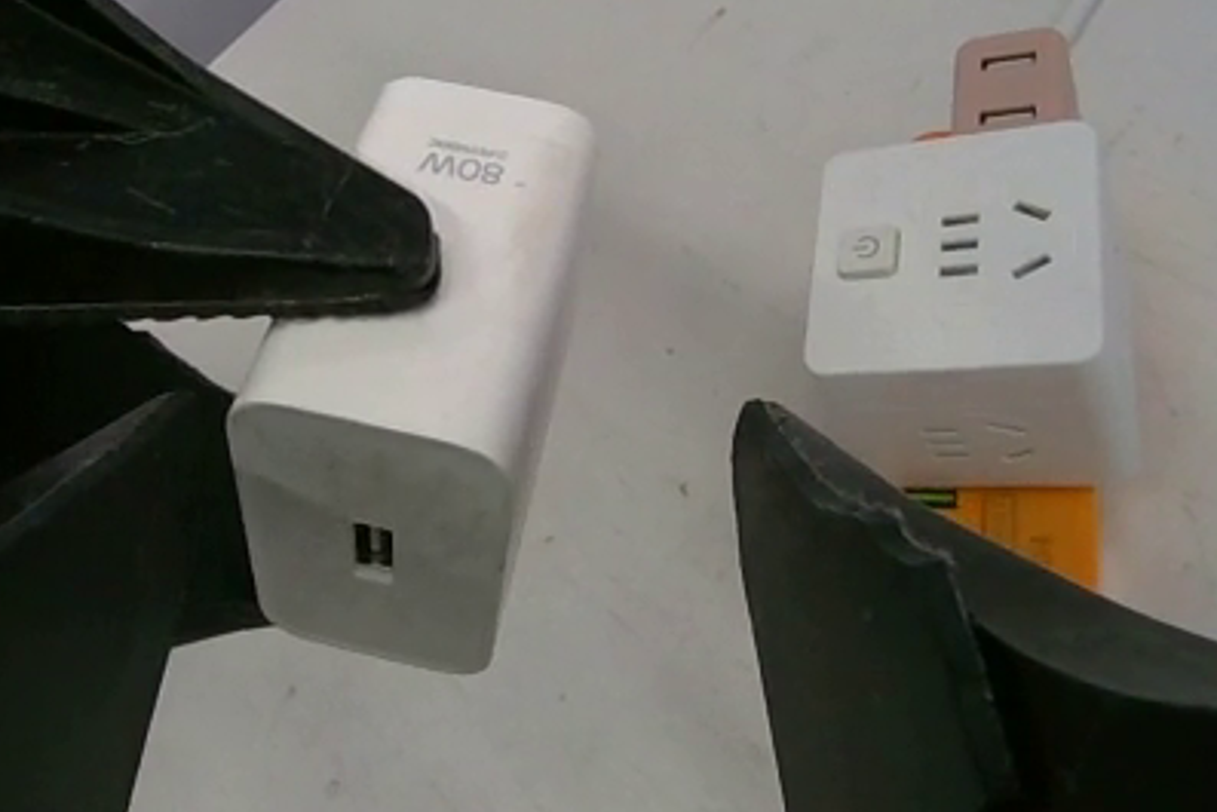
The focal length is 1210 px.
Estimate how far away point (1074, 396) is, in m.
0.236
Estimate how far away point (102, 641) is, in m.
0.115
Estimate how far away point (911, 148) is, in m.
0.269
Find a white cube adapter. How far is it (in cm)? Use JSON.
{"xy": [967, 295], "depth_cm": 24.3}
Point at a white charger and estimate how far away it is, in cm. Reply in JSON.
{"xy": [381, 430], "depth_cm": 12.4}
